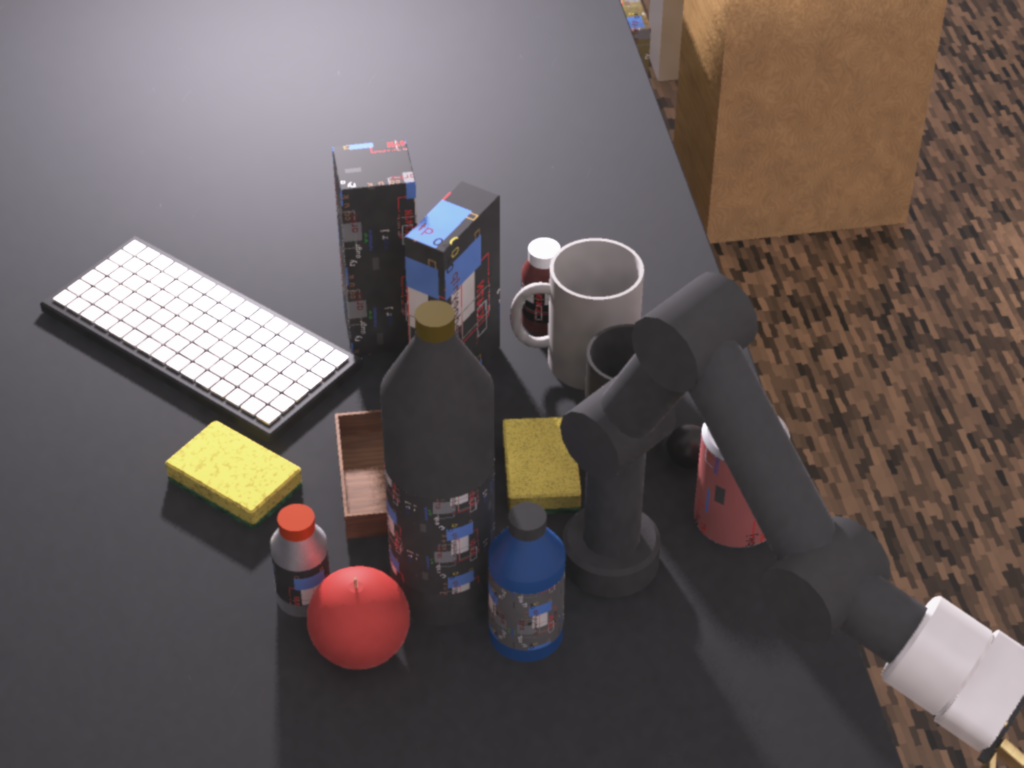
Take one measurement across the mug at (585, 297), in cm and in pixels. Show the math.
Real size: about 11.9 cm
Edge pixels: (547, 346), (626, 246)
Apparent size = sqrt((626 - 547)^2 + (346 - 246)^2) = 127 px
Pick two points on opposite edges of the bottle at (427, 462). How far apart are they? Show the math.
Real size: about 8.5 cm
Edge pixels: (384, 463), (493, 462)
Apparent size = sqrt((493 - 384)^2 + (463 - 462)^2) = 109 px
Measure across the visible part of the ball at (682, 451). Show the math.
Real size: about 3.7 cm
Edge pixels: (681, 466), (685, 425)
Apparent size = sqrt((685 - 681)^2 + (466 - 425)^2) = 41 px
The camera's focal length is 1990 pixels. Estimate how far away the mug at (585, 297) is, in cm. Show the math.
Distance = focal length * real size / apparent size = 1990 * 11.9 / 127 = 186.5 cm
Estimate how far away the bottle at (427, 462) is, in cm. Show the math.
Distance = focal length * real size / apparent size = 1990 * 8.5 / 109 = 155.2 cm
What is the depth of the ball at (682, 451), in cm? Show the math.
Distance = focal length * real size / apparent size = 1990 * 3.7 / 41 = 179.6 cm
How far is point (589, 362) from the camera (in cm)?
175.9
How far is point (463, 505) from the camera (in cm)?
157.2
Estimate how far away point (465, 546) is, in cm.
160.7
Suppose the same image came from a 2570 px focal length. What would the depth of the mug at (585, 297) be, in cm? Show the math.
Distance = focal length * real size / apparent size = 2570 * 11.9 / 127 = 240.8 cm
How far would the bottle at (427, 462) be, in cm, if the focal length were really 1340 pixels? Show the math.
Distance = focal length * real size / apparent size = 1340 * 8.5 / 109 = 104.5 cm
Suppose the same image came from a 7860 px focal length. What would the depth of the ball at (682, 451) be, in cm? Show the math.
Distance = focal length * real size / apparent size = 7860 * 3.7 / 41 = 709.3 cm
